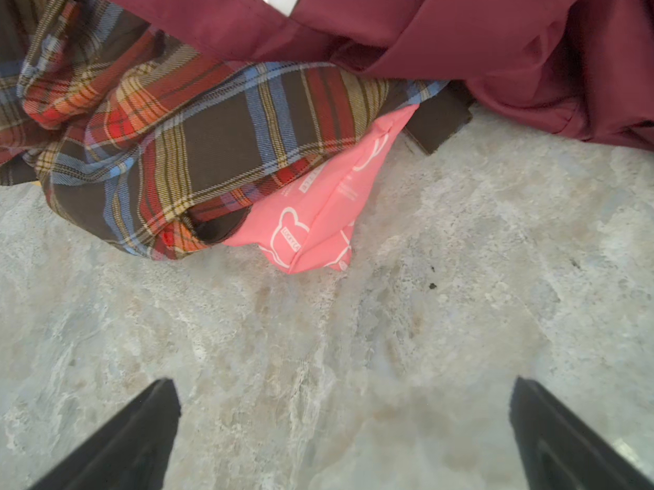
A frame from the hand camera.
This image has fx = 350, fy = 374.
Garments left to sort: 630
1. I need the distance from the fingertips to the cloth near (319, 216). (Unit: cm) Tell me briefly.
It measures 10.7 cm.
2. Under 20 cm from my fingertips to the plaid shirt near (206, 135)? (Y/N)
Y
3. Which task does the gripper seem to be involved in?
Handling or sorting clothes
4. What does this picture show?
Several pieces of fabric, including a plaid one, a maroon one and a pink one with white outline designs, lie on a mottled grey surface, with two dark gripper tips at the lower edge.
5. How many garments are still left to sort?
630 garments
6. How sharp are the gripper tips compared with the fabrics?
The gripper tips look blurry, while the fabrics are clearer.
